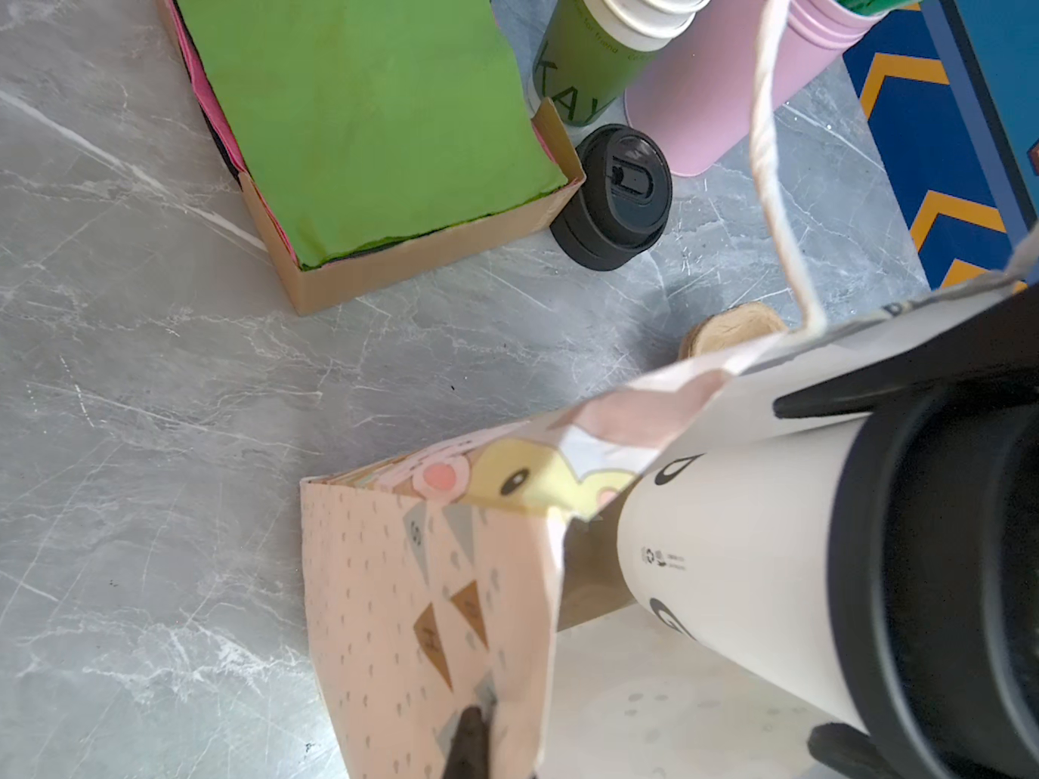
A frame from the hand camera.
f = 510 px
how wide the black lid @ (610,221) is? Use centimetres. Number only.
6.9
